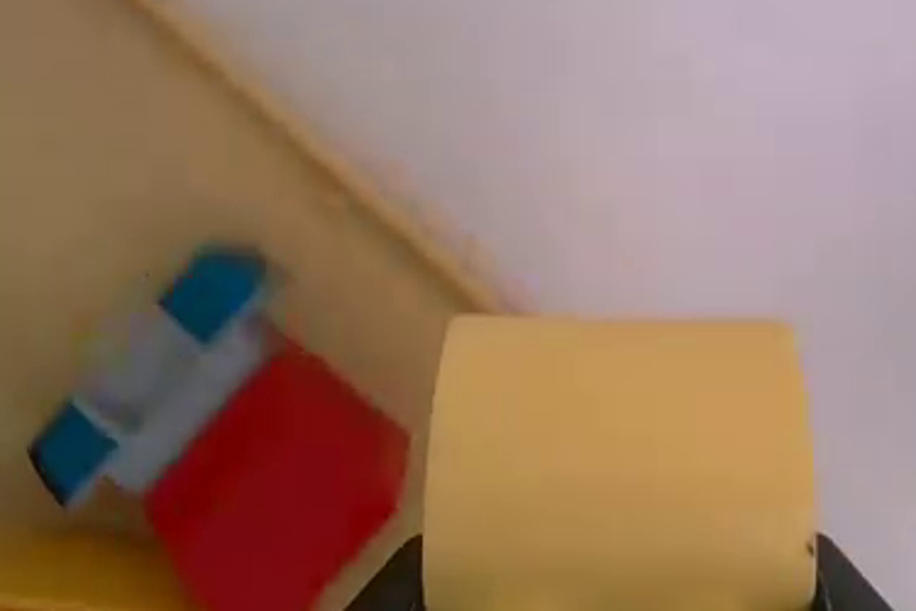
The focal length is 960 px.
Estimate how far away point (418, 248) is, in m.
0.17
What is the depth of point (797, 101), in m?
0.18
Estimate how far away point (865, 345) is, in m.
0.19
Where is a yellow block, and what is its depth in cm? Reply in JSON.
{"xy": [619, 534], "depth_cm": 8.1}
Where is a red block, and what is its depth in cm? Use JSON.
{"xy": [289, 480], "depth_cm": 14.6}
